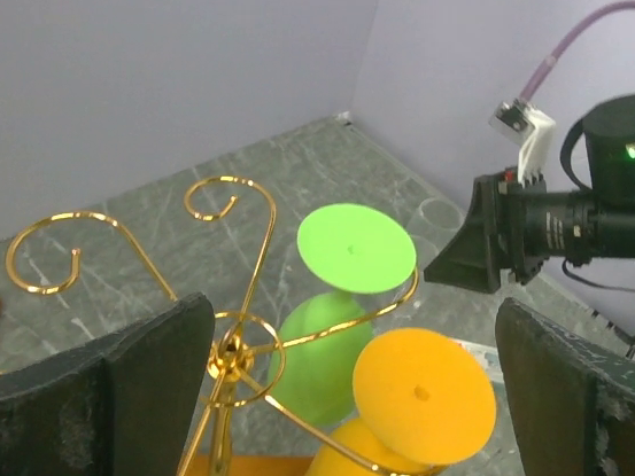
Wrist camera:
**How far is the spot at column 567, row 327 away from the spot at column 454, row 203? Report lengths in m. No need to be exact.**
0.31

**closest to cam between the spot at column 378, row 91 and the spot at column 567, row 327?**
spot at column 567, row 327

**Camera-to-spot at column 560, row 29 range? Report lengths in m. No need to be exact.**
0.69

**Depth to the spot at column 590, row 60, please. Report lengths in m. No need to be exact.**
0.67

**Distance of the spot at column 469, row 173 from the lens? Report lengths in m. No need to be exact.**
0.91

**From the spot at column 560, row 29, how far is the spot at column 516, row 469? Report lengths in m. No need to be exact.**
0.61

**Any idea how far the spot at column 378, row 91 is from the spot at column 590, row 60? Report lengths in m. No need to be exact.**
0.41

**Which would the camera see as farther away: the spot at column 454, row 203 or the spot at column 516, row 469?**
spot at column 454, row 203

